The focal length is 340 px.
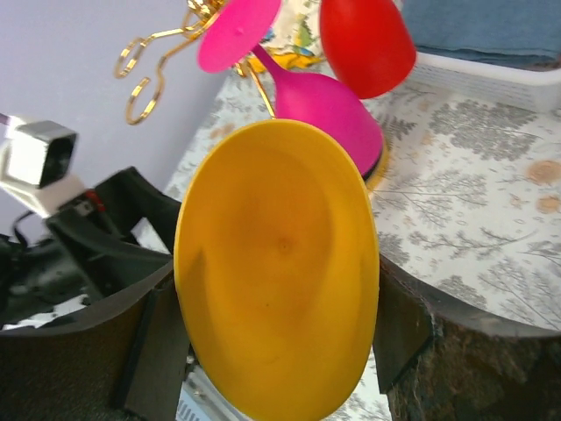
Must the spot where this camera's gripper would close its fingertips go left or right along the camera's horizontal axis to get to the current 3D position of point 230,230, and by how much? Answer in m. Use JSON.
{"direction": "left", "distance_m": 0.019}

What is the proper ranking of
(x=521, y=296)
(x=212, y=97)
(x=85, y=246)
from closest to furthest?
(x=85, y=246) < (x=521, y=296) < (x=212, y=97)

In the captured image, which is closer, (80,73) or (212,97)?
(80,73)

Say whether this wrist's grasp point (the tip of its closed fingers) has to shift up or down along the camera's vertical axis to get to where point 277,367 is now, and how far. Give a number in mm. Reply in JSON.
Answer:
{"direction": "down", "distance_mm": 32}

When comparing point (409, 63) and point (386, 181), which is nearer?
point (409, 63)

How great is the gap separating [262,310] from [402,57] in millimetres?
300

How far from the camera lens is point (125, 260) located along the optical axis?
23.3cm

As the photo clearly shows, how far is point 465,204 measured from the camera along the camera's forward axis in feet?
1.313

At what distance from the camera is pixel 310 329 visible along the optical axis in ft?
0.388

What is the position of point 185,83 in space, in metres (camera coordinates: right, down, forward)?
(-0.239, -0.318, 0.831)

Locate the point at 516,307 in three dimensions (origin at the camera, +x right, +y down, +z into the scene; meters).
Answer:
(0.229, 0.091, 0.333)

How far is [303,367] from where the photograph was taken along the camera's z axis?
11.2 centimetres

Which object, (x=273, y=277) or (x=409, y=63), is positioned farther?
(x=409, y=63)

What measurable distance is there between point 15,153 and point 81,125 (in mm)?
535

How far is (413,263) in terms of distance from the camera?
408mm

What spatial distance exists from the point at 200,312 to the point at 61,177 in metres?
0.212

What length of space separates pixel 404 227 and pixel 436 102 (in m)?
0.191

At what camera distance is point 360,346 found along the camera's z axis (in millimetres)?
103

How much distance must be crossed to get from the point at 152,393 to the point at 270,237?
2.57 inches

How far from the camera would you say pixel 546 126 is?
384mm

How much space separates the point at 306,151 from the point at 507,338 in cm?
8.1

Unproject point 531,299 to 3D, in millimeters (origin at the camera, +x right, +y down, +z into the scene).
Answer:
(241, 82, 329)

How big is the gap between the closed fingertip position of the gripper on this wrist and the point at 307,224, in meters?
0.026

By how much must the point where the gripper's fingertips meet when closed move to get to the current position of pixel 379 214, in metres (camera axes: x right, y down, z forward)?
(0.130, -0.019, 0.310)

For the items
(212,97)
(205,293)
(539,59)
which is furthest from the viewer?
(212,97)

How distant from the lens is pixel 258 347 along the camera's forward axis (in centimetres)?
11.7

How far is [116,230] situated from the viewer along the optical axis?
0.940 feet
